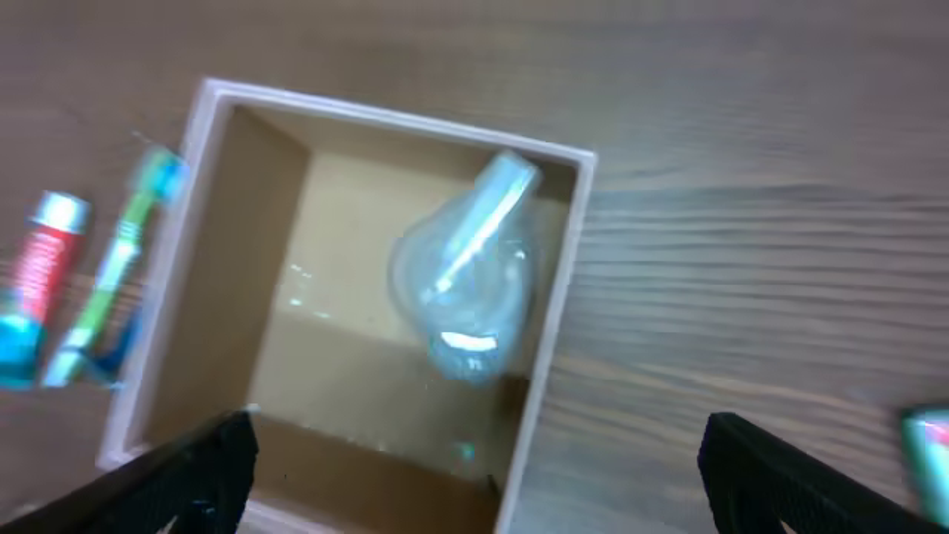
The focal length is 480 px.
Operator: If a finger tracing straight across the picture must touch the toothpaste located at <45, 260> before the bottle located at <463, 258>, does it start from the left or right?
Robot: Left.
Operator: If the box drawn around the toothpaste is expanded until it covers the bottle located at <463, 258> too, which vertical edge of the box stays where it was, the left or right one?
Robot: Left.
Operator: If the bottle located at <463, 258> and the toothpaste swapped places, would the bottle located at <463, 258> look smaller to the camera afterward?
Robot: Yes.
